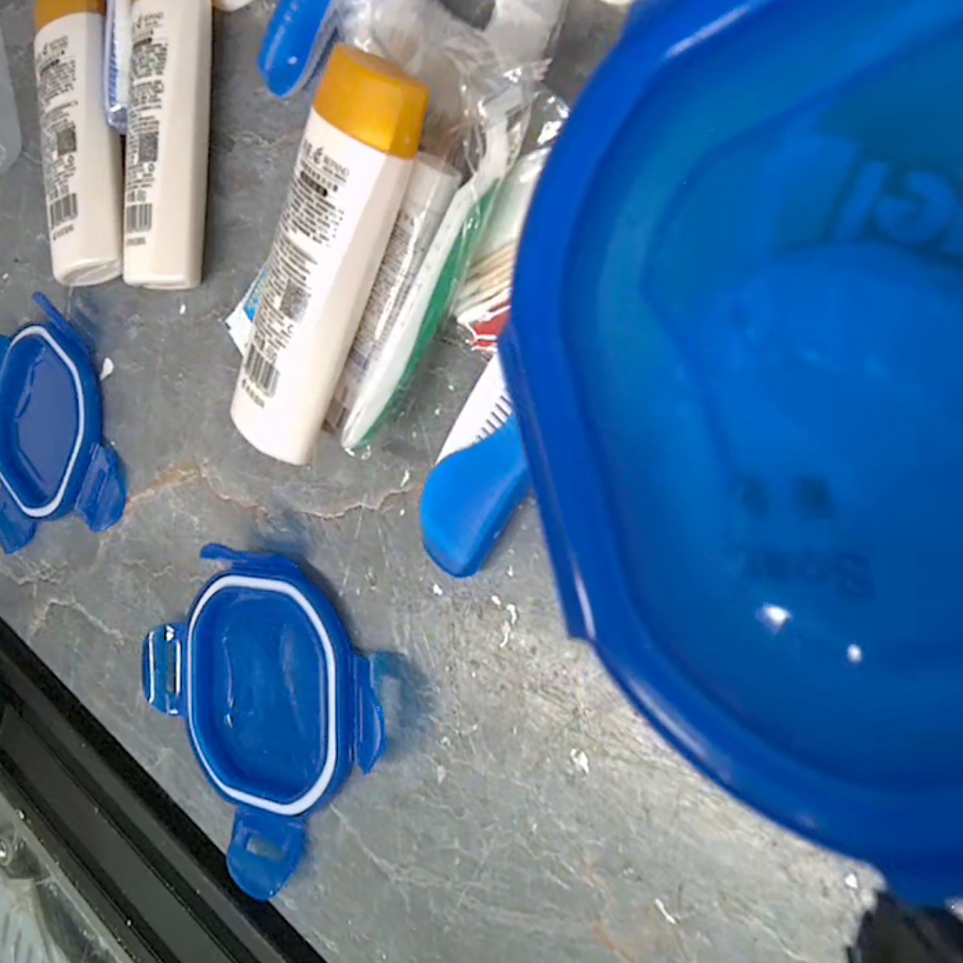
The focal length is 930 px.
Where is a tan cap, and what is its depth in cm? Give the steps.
Location: (371, 101)
Opposite edges: (321, 77), (422, 123)
Size in pixels = sqrt((422 - 321)^2 + (123 - 77)^2) = 111 px
Actual size: about 3.3 cm
Distance = focal length * actual size / size in pixels = 930 * 3.3 / 111 = 27.6 cm
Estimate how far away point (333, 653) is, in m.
0.31
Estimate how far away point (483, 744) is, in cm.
27.9
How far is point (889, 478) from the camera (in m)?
0.08
